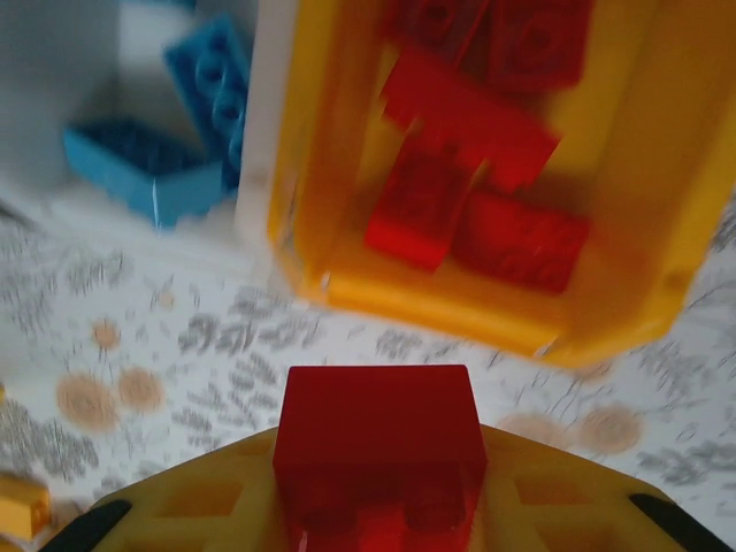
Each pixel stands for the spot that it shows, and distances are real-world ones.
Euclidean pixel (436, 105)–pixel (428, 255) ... 0.054 m
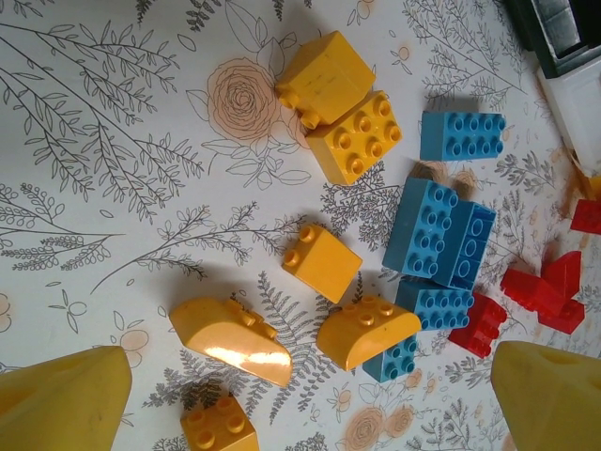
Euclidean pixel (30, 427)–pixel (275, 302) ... 0.156 m
